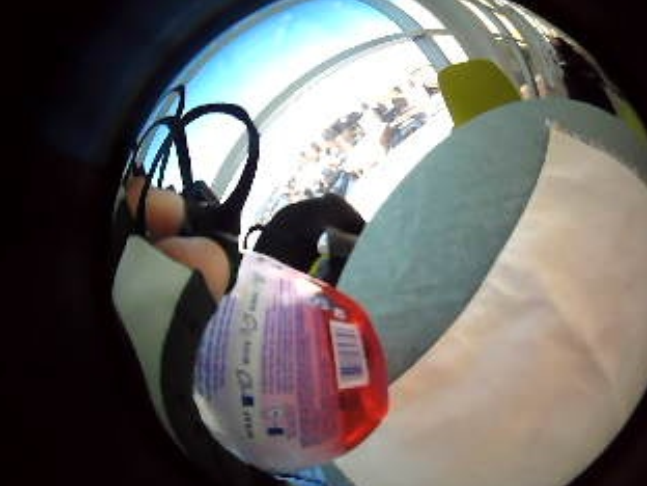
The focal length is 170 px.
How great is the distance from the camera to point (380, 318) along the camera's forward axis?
183mm

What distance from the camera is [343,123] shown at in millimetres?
2143

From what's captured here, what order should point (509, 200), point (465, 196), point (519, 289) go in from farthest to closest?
point (465, 196), point (509, 200), point (519, 289)

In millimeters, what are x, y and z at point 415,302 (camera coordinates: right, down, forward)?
(91, 62, 148)

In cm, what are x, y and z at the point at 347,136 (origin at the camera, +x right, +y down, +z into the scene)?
(24.3, -157.2, 219.3)

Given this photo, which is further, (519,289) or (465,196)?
(465,196)

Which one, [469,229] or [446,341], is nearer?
[446,341]

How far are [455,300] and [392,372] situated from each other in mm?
96

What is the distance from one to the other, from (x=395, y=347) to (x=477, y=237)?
0.458 ft

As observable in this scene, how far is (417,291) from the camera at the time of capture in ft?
0.498

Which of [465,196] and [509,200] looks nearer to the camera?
[509,200]

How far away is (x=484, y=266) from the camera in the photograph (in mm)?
93

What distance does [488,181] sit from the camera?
0.379 feet

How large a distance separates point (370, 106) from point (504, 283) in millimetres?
2855

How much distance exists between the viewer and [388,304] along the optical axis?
0.182m

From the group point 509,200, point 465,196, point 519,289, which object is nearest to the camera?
point 519,289

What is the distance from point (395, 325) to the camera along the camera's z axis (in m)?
0.157

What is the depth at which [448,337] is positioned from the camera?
9.2 cm

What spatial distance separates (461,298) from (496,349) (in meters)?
0.056

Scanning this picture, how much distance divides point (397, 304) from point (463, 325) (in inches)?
3.40

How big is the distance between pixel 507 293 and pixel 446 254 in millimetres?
78

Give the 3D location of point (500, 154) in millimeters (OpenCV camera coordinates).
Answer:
(202, -117, 105)

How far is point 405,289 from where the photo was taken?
0.169 metres
